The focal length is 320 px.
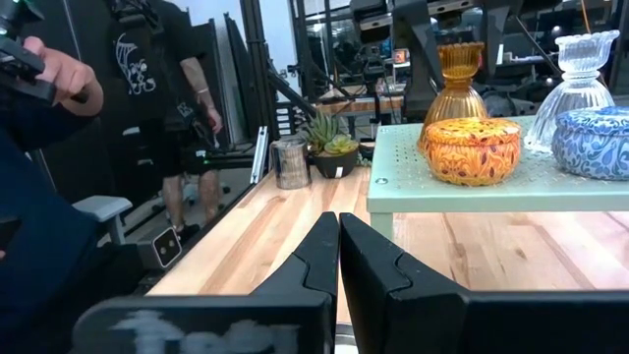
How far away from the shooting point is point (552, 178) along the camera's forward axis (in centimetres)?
21.2

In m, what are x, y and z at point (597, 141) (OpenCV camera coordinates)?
(0.167, -0.023, 0.188)

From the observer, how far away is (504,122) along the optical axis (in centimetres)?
21.6

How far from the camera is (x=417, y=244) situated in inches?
16.63

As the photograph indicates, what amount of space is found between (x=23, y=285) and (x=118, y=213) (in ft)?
0.451

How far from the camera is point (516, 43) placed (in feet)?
9.694

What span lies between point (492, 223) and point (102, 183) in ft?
8.158

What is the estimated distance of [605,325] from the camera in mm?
34

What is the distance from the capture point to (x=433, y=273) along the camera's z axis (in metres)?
0.065

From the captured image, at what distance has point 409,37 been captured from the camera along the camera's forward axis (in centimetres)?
30.5

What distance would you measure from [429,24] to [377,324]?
0.962ft

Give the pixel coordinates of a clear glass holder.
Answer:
(581,68)

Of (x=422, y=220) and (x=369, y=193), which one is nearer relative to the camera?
(x=369, y=193)

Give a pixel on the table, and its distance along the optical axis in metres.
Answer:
[236,236], 0.498 metres

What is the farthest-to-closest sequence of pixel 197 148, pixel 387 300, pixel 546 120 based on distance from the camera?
pixel 197 148 → pixel 546 120 → pixel 387 300

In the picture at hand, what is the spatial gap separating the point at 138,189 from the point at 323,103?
5.829 feet

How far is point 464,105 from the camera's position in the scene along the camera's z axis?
28.1 centimetres

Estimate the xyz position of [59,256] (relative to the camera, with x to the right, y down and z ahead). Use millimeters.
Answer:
(-351, 104, 426)

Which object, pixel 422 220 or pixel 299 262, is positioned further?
pixel 422 220
